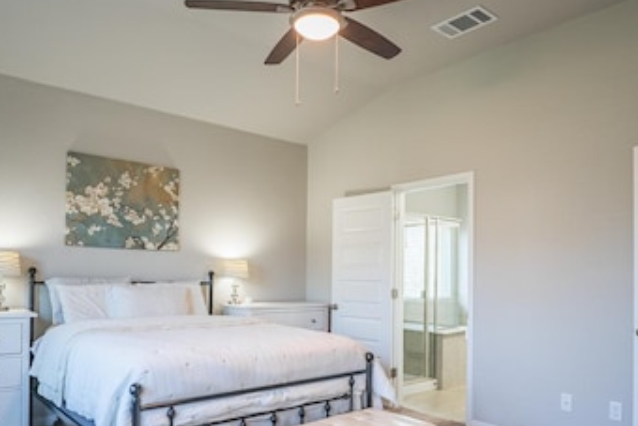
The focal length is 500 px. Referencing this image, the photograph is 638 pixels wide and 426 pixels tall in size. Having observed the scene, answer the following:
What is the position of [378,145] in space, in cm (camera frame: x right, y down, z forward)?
(63, -69, 543)

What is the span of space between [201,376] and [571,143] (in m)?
3.15

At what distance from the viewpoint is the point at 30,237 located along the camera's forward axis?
4276 mm

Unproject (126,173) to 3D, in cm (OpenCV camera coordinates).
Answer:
(-182, -35, 482)

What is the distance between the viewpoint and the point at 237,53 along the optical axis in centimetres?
453

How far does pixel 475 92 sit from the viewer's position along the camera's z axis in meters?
4.54

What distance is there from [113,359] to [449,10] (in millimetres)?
3334

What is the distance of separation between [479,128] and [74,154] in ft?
11.8

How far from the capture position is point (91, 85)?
15.0 feet

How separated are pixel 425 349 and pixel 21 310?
13.9 ft

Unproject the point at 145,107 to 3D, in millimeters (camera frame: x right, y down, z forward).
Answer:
(-1687, -990, 5017)

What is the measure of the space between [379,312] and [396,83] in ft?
7.65

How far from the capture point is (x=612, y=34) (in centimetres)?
374

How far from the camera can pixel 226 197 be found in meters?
5.54

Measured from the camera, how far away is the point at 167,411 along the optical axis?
2.45 meters

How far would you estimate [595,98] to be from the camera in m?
3.77

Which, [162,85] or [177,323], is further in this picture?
[162,85]

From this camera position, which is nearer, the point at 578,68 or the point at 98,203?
the point at 578,68

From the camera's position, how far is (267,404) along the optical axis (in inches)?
111

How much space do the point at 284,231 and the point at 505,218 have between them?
8.78 ft
